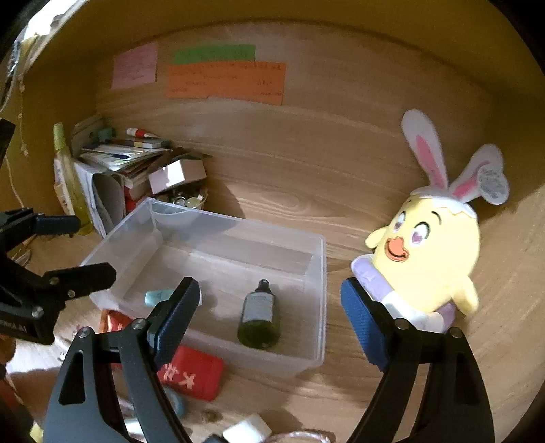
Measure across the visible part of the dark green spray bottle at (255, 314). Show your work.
True size ~ 3.4 cm
Edges: (240, 314), (275, 314)
Size in the image = 275 - 240 = 35 px
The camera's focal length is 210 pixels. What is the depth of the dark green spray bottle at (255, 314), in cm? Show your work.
Depth = focal length * true size / size in the image = 210 * 3.4 / 35 = 20.4 cm
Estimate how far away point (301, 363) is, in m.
0.134
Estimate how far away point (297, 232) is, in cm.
26.0
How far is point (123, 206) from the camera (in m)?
0.300
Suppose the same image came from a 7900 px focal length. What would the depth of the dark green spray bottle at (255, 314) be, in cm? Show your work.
Depth = focal length * true size / size in the image = 7900 * 3.4 / 35 = 767.4 cm
